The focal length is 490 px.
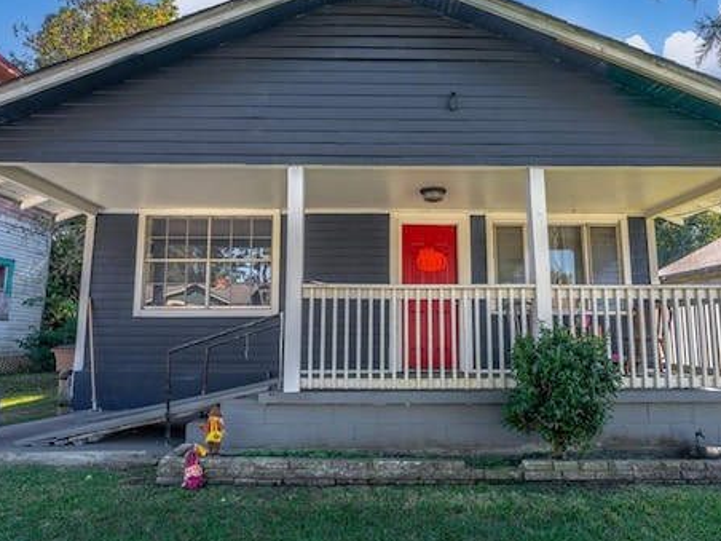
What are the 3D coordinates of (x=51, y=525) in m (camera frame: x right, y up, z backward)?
(-2.17, -1.80, -3.45)

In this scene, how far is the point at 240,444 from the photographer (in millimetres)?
4749

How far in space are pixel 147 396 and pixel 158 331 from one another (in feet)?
3.14

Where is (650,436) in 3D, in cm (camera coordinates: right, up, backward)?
(286, -164, -470)

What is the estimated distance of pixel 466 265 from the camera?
7247 millimetres

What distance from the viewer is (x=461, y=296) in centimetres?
513

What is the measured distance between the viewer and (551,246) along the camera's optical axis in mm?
7605

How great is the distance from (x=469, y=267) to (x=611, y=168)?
2.53 m

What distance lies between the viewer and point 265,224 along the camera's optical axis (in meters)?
7.45

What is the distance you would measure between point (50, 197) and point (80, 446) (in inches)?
126

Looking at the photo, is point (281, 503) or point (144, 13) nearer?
point (281, 503)

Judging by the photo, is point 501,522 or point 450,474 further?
point 450,474

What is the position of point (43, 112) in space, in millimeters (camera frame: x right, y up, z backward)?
(-3380, 1686, -5320)

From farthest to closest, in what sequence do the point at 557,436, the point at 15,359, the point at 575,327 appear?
the point at 15,359
the point at 575,327
the point at 557,436

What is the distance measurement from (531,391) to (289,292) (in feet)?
8.15

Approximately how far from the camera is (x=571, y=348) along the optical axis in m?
4.21

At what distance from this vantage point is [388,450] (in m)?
4.74

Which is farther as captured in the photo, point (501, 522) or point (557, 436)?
point (557, 436)

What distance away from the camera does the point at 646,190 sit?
6.27 meters

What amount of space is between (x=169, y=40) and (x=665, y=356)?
19.8ft

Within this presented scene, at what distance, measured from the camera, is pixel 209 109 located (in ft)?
17.5

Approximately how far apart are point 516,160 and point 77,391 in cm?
671

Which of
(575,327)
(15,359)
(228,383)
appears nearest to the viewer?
(575,327)
